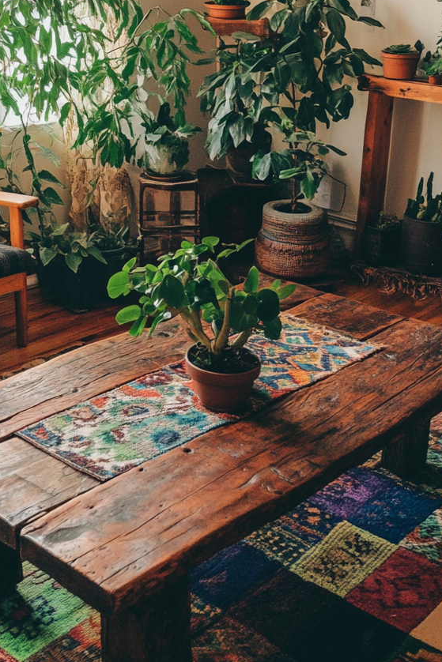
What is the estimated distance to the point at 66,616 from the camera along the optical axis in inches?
82.1

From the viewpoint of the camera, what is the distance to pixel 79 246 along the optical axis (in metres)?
3.81

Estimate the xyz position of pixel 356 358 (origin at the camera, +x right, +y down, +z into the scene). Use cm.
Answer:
(36, 7, 235)

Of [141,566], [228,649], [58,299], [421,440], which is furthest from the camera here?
[58,299]

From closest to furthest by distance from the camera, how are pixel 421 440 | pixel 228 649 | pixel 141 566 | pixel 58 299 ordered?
pixel 141 566 → pixel 228 649 → pixel 421 440 → pixel 58 299

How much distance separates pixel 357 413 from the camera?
2.08 meters

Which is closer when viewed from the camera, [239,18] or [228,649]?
[228,649]

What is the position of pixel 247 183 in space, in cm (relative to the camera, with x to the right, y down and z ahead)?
(13, -73, 433)

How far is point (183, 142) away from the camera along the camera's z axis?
12.8 ft

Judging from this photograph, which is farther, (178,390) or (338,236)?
(338,236)

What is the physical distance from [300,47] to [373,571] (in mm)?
2393

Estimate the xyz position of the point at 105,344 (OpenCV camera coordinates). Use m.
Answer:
(-0.32, 0.04, 2.41)

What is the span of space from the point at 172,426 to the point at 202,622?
0.47m

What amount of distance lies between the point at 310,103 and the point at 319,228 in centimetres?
57

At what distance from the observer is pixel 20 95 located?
3.62 metres

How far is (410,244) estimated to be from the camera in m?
4.01

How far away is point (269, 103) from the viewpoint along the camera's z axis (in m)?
4.12

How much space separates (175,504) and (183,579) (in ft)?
0.47

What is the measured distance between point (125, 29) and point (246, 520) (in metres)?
2.91

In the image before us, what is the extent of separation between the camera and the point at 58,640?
201 centimetres

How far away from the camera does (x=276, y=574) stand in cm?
222

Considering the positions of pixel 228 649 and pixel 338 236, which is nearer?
pixel 228 649

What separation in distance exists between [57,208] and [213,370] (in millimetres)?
2442
